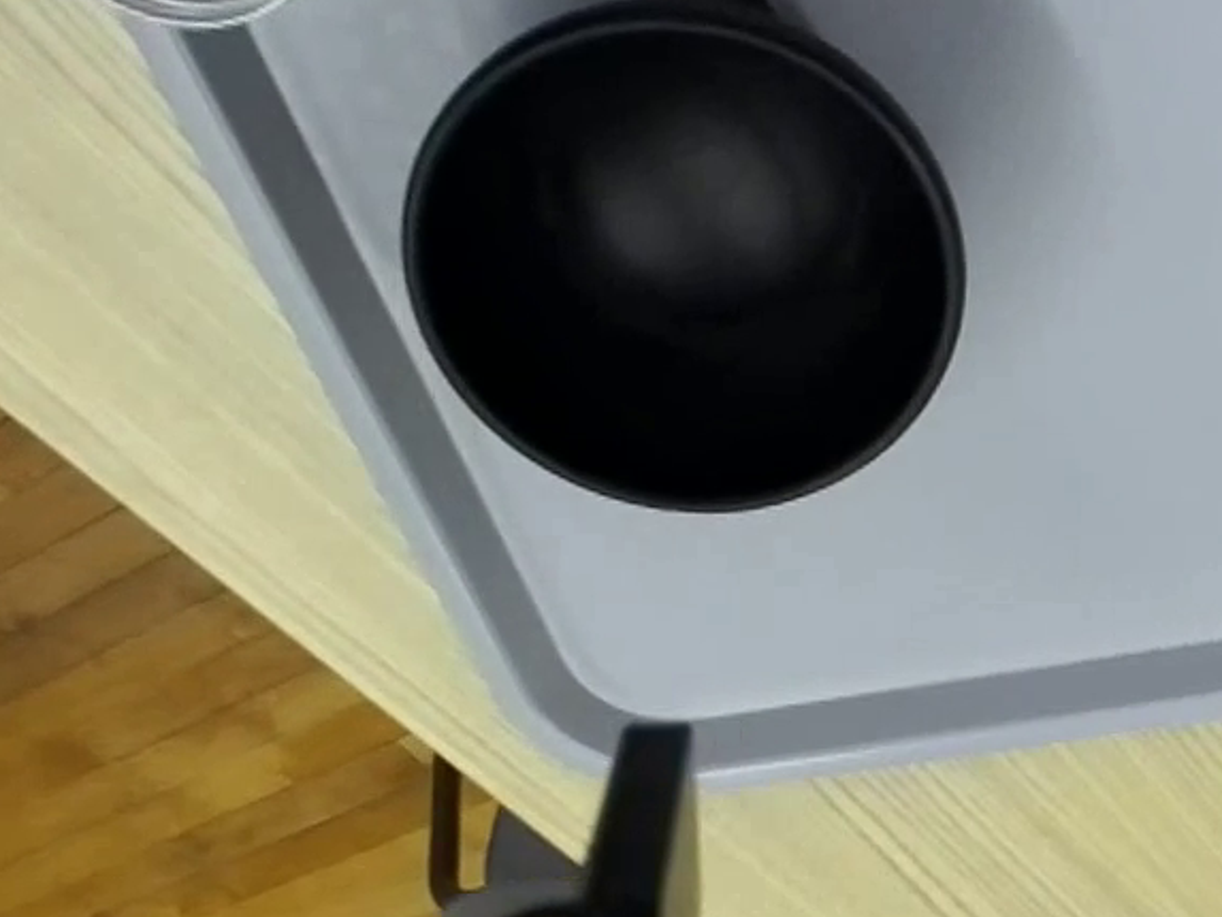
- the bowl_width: 121 millimeters
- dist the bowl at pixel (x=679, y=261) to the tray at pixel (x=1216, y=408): 153 millimeters
